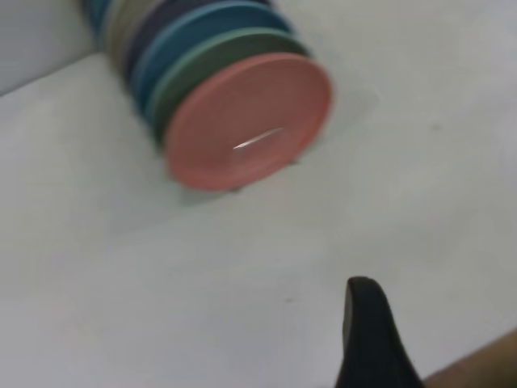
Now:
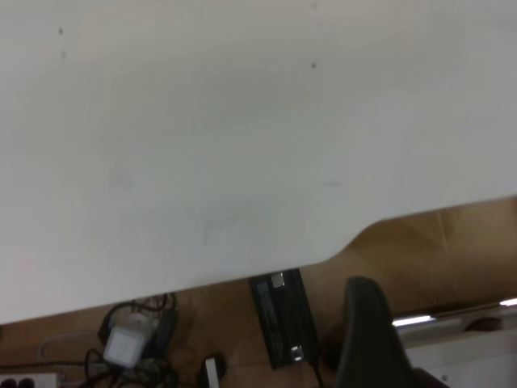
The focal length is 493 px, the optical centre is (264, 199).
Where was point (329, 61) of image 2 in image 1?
[292, 296]
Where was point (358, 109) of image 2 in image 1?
[322, 325]
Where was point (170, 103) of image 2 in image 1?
[187, 360]
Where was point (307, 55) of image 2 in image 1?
[275, 295]
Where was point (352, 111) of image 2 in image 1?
[319, 328]
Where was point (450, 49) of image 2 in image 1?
[372, 265]
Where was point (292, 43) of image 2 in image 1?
[262, 290]
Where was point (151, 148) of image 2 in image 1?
out of view
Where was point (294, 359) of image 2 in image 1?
out of view
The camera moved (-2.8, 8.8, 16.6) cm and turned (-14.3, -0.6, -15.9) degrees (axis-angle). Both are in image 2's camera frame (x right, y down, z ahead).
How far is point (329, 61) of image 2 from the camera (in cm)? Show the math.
Match in image 1: (292, 296)
Lens distortion: small
Corrected for the turn = (292, 296) rotated by (14.3, 0.6, 15.9) degrees = (286, 178)
Disparity in y = 178 − 61 = 117 px
Pixels from centre = 178 − 199 = -21 px
Depth = (focal length × move down − pixels from centre × move ahead) / disparity = (493 × 8.8 − (-21) × 16.6) / 117 = (4338.4 − (-348.6)) / 117 = 4687 / 117 = 40.1 cm
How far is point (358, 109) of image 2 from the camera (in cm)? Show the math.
Match in image 1: (322, 325)
Lens distortion: small
Corrected for the turn = (322, 325) rotated by (14.3, 0.6, 15.9) degrees = (306, 212)
Disparity in y = 212 − 109 = 103 px
Pixels from centre = 212 − 199 = 13 px
Depth = (focal length × move down − pixels from centre × move ahead) / disparity = (493 × 8.8 − 13 × 16.6) / 103 = (4338.4 − 215.8) / 103 = 4122.6 / 103 = 40.0 cm
